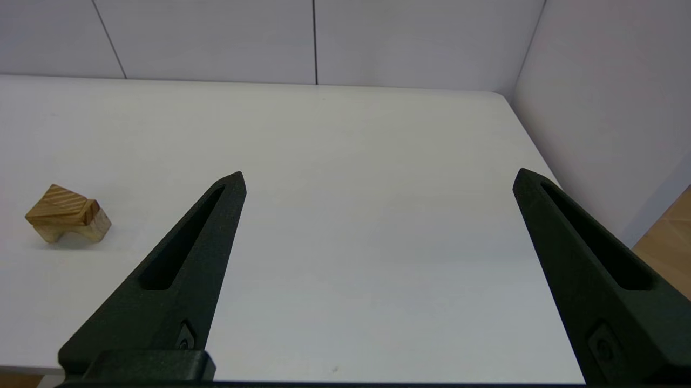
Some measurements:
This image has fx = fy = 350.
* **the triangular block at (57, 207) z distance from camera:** 36.7 cm.
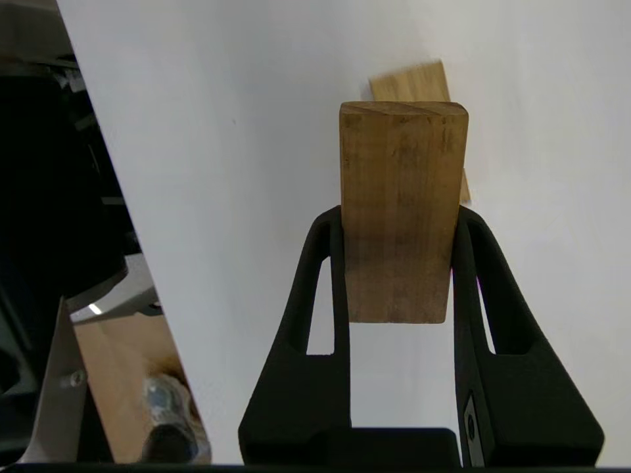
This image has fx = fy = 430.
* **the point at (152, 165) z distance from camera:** 24.8 cm.
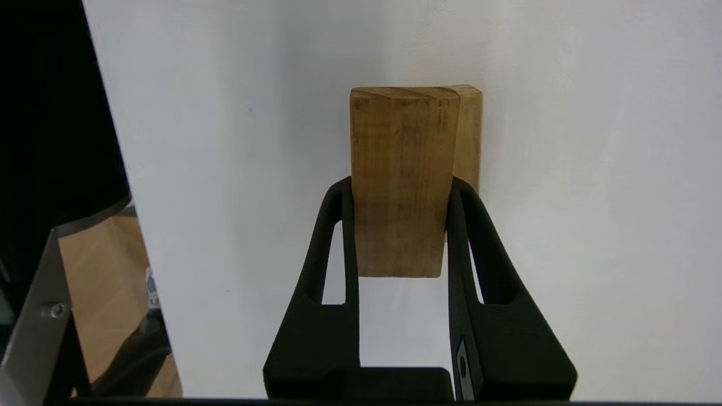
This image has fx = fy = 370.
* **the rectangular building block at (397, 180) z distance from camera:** 12.3 cm.
